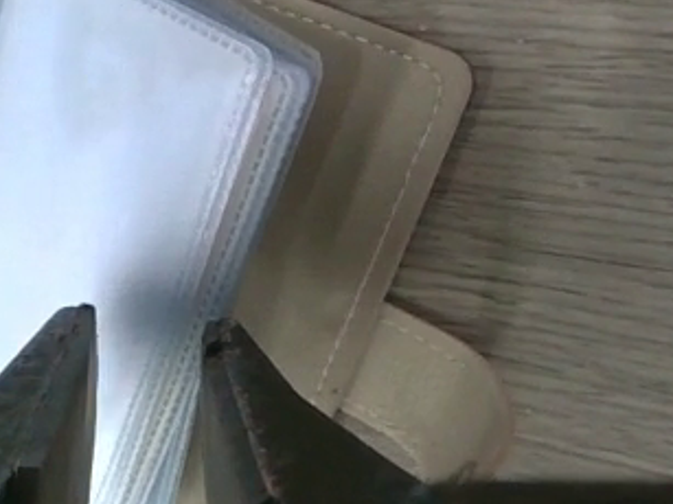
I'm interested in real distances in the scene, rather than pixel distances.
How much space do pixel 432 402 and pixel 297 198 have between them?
0.134ft

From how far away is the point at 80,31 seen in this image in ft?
0.493

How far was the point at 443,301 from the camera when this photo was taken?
159 millimetres

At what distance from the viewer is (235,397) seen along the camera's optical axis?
0.107 m

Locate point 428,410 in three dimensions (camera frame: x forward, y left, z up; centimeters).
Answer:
(16.4, -1.4, -2.6)

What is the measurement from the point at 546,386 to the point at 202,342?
0.055 meters

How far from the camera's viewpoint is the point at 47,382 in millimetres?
109

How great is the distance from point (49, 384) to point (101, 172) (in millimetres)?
55

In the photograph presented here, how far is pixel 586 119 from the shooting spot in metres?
0.145

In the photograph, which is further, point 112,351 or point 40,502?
point 112,351

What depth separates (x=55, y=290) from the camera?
16.4 cm

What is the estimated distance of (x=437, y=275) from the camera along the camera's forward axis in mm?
158

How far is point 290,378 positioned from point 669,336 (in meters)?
0.061

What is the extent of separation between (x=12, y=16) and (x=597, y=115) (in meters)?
0.096

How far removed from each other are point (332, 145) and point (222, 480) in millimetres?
71

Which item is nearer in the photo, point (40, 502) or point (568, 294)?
point (40, 502)

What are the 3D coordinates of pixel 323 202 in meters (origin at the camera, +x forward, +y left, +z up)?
(0.160, 0.003, 0.008)

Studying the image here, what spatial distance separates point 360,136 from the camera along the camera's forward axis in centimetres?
15.6

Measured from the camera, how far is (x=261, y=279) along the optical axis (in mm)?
167

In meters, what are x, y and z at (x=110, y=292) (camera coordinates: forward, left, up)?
(0.159, 0.039, -0.007)
